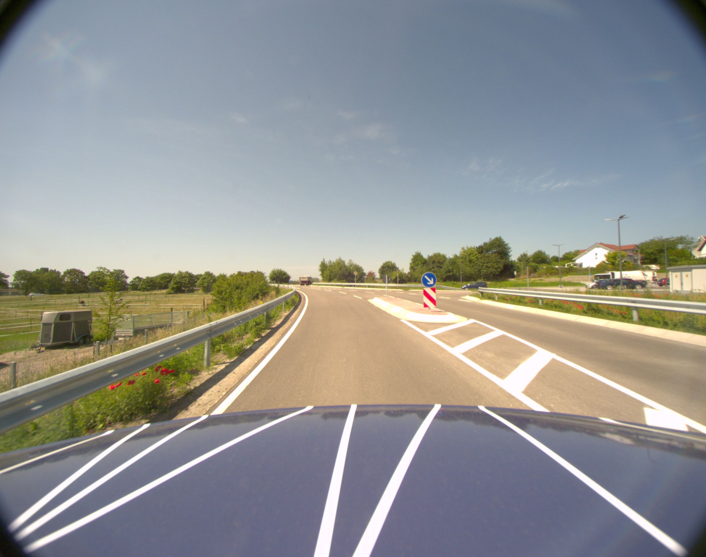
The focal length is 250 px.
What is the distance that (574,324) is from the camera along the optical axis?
884 cm

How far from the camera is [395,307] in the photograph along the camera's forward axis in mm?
11866

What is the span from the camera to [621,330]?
7.48 metres

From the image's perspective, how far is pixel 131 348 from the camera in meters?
10.9

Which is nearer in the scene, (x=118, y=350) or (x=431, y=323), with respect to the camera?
(x=431, y=323)

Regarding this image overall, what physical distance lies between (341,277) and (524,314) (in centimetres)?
5524

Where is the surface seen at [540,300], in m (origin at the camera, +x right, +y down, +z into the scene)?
(8.80, 0.89, 11.74)

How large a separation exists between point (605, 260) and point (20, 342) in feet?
398

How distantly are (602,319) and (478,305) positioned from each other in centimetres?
623

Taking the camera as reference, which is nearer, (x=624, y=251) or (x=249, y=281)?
(x=249, y=281)

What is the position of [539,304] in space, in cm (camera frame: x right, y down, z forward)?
(906, 114, 1212)

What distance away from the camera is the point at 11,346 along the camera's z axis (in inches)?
730

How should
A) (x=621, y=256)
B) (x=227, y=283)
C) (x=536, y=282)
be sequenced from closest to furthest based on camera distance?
(x=227, y=283), (x=536, y=282), (x=621, y=256)

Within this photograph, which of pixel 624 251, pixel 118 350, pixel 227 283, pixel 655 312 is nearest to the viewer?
pixel 655 312

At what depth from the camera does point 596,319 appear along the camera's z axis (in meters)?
9.14

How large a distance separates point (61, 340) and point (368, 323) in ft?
78.4

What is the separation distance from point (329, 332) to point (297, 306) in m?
8.28

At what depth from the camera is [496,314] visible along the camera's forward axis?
1125cm

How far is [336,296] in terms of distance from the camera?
853 inches

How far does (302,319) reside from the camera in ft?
33.5

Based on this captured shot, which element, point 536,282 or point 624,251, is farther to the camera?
point 624,251

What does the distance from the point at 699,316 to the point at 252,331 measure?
12081 millimetres

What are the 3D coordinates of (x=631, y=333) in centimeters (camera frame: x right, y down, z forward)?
(802, 150, 718)
